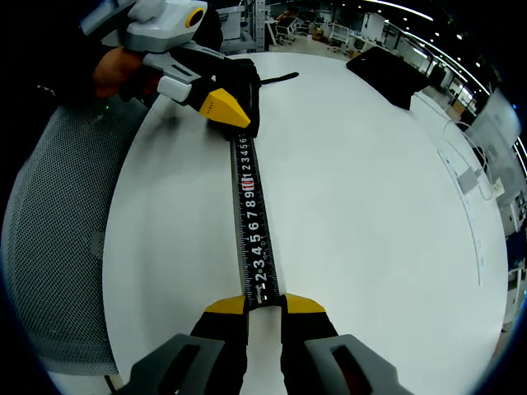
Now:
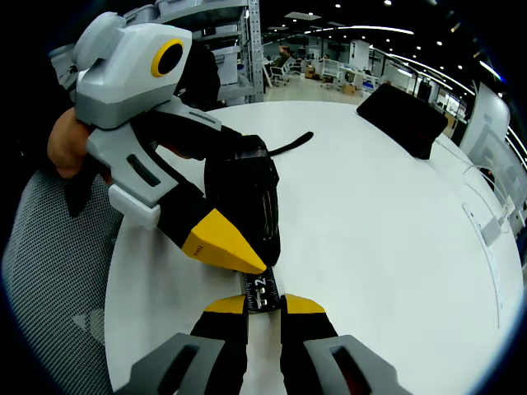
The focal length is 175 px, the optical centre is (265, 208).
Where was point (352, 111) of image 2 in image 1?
[342, 65]
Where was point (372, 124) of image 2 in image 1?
[359, 77]
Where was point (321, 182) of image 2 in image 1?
[297, 100]
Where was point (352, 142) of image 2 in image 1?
[331, 82]
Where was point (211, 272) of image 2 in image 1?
[207, 147]
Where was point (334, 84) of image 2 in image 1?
[342, 48]
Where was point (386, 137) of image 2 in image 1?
[368, 85]
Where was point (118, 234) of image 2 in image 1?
[132, 142]
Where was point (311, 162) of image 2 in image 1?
[292, 89]
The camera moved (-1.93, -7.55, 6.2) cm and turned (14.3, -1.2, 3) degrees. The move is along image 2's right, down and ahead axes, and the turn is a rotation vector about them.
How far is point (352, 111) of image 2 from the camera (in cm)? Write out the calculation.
Match in image 1: (342, 65)
Lens distortion: too large to triangulate
Estimated depth ≈ 36.1 cm
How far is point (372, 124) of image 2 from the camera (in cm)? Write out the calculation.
Match in image 1: (359, 77)
Lens distortion: too large to triangulate
Estimated depth ≈ 32.6 cm
